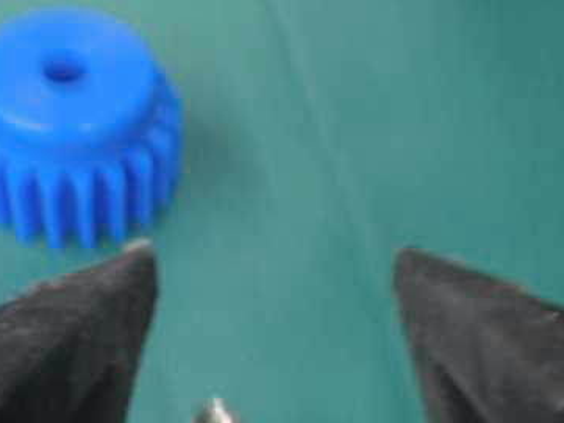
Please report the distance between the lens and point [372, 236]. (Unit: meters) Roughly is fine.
0.31 meters from the camera.
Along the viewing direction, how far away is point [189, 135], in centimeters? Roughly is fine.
Somewhere near 33 centimeters.
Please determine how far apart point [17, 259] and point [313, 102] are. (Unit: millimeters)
114 millimeters
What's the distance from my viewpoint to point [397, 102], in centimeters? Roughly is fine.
Depth: 35 centimeters.
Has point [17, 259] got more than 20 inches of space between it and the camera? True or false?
False
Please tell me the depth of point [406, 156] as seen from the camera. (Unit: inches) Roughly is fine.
Its depth is about 13 inches.
